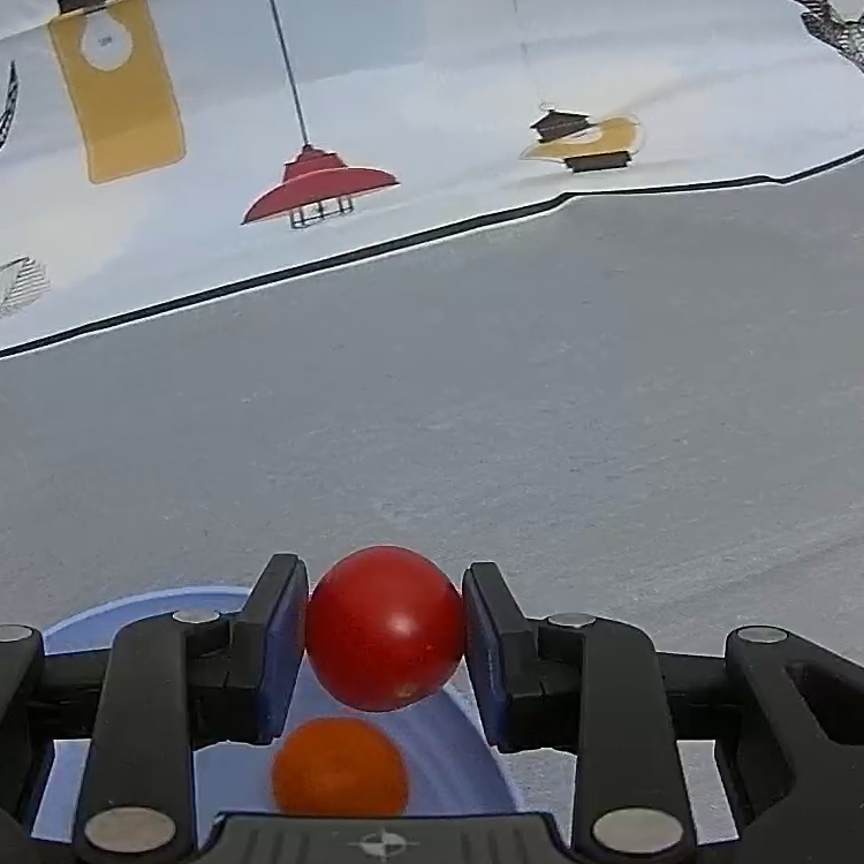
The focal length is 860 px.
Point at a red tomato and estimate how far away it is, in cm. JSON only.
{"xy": [384, 627], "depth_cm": 12.6}
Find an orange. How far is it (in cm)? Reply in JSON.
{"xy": [340, 768], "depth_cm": 21.2}
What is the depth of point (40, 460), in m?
0.343
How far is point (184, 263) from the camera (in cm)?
41.5
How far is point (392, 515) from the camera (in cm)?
29.9
